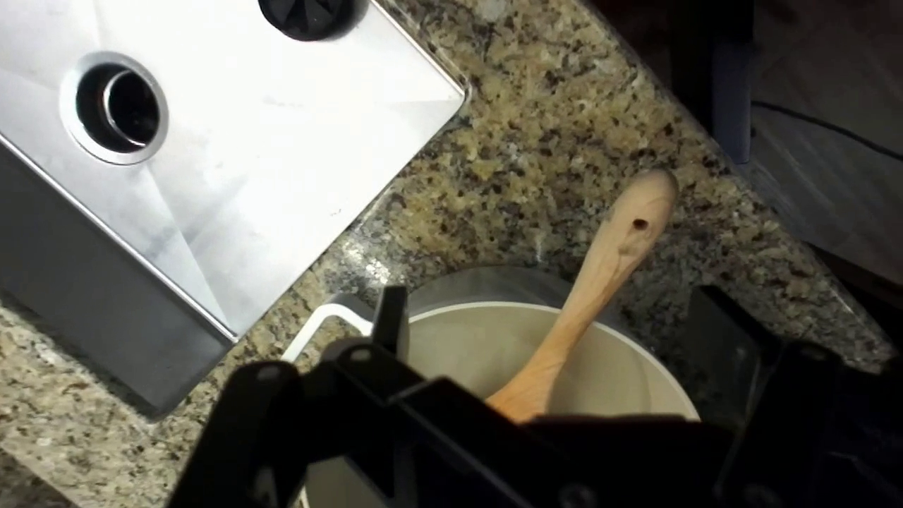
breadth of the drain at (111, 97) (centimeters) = 10.9
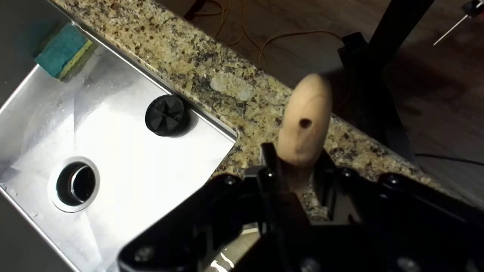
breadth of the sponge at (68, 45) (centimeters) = 7.4
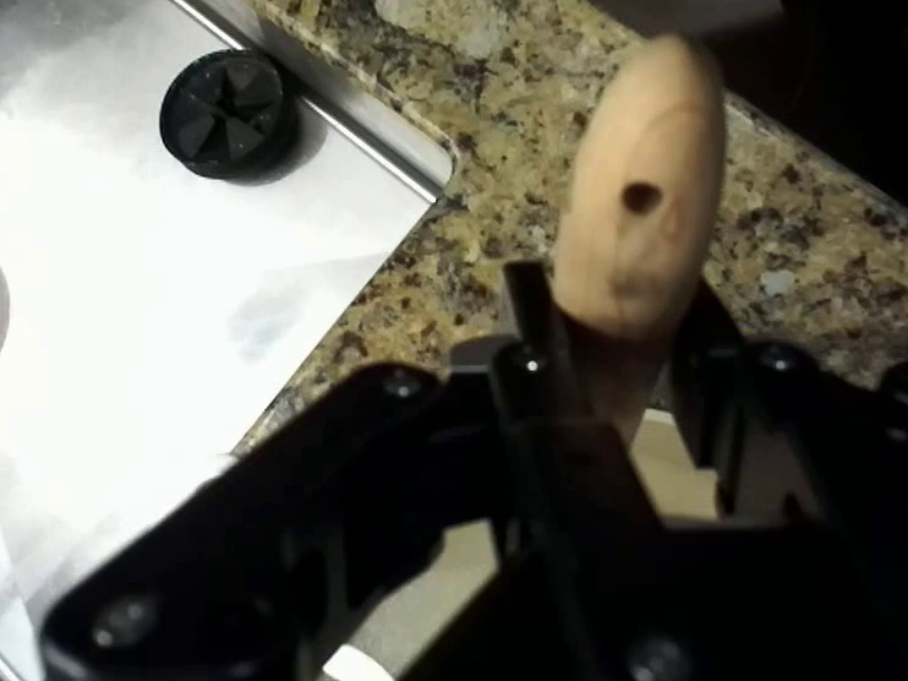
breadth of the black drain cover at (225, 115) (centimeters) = 8.6
